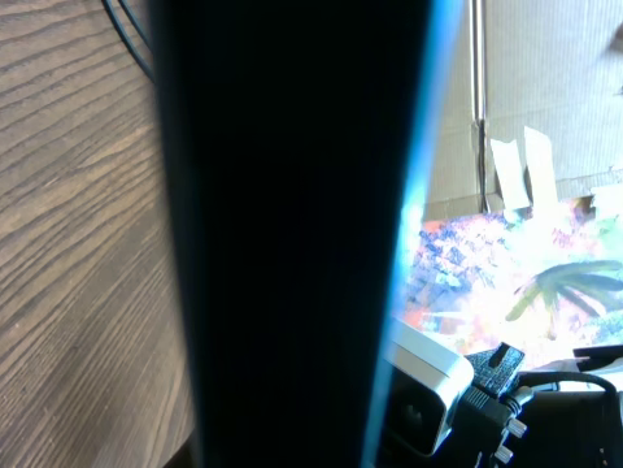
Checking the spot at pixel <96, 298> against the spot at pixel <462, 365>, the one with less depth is the spot at pixel <462, 365>.
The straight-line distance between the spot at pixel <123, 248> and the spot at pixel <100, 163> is 5.6 centimeters.
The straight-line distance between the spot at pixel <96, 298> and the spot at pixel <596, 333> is 128.8 centimeters.
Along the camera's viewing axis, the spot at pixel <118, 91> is 28.8 centimeters out.
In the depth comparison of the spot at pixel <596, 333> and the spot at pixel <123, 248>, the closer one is the spot at pixel <123, 248>.
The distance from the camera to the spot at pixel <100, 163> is 25.2 centimeters.
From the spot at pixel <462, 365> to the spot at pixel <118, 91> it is 27.5 centimeters.
